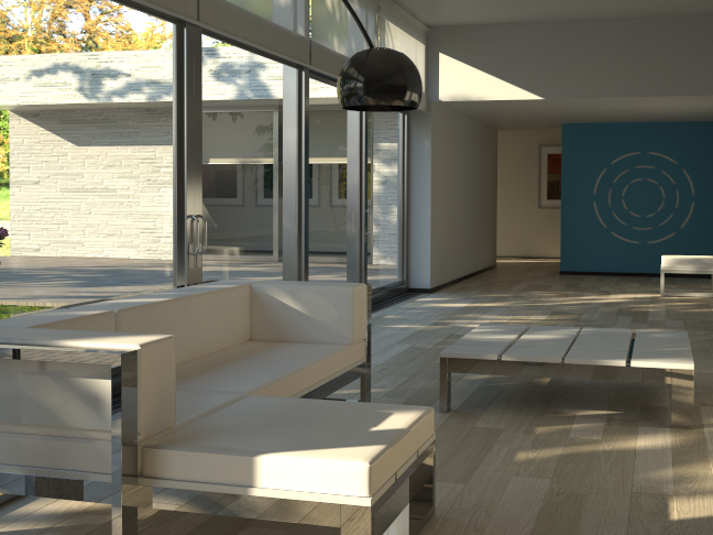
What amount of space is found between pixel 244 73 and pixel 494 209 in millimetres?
9480

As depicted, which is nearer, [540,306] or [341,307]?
[341,307]

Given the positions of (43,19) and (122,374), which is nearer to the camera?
(122,374)

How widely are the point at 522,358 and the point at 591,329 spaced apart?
1.15 meters

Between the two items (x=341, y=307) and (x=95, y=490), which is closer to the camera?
(x=95, y=490)

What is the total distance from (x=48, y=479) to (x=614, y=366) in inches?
109

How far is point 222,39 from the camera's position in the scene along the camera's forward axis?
20.0 ft

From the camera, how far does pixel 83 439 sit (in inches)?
113

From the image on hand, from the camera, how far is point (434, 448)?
10.9 ft

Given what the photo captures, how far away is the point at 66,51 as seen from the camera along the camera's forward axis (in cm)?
453

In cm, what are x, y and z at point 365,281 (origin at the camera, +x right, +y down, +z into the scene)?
(9, 13, 937)

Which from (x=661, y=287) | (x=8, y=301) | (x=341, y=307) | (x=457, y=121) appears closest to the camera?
(x=8, y=301)

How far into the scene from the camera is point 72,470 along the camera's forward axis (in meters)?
2.88

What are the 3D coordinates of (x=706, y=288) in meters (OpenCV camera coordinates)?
(4.32, 0.26, 11.91)

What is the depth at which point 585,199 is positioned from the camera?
14.0m

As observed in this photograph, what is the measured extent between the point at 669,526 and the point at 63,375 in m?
1.98

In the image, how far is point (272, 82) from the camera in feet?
22.6

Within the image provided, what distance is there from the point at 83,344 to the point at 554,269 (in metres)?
13.1

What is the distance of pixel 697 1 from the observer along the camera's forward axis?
9.48 m

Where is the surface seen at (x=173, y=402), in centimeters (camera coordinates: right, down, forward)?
(-56, 41, 300)

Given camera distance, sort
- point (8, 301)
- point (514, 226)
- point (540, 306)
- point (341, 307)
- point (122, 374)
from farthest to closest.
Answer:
point (514, 226) → point (540, 306) → point (341, 307) → point (8, 301) → point (122, 374)

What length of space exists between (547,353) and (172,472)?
2551mm

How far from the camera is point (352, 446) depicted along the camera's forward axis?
2.78 m
